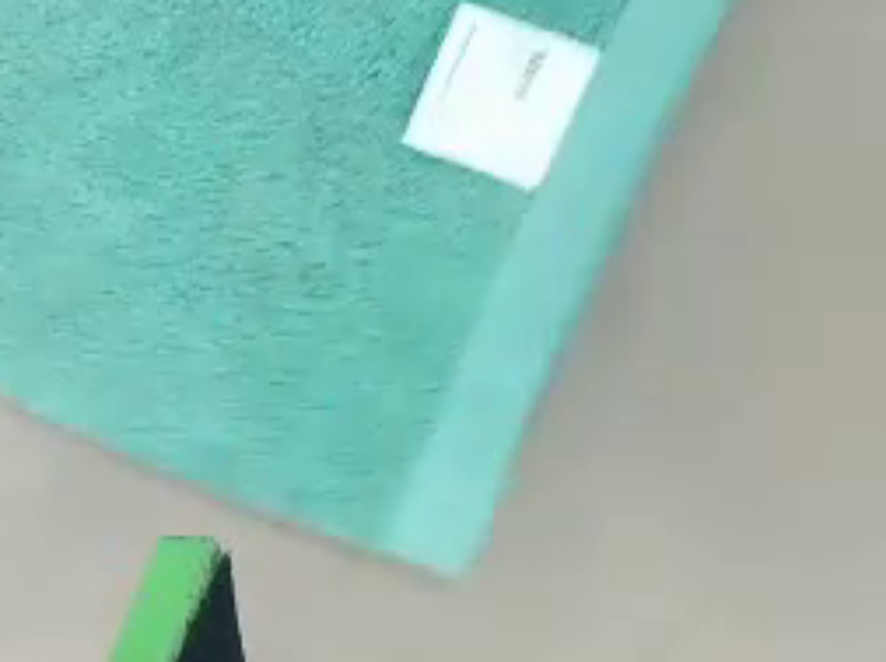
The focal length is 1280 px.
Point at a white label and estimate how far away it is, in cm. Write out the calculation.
Pixel: (506, 78)
Edges: (473, 165), (529, 25)
Size in the image = √((529 - 473)² + (165 - 25)²) = 151 px
Physical size ≈ 3.2 cm
Depth = focal length × physical size / size in the image = 1280 × 3.2 / 151 = 27.1 cm
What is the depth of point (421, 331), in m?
0.284
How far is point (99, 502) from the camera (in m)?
0.291
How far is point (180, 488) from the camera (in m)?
0.291
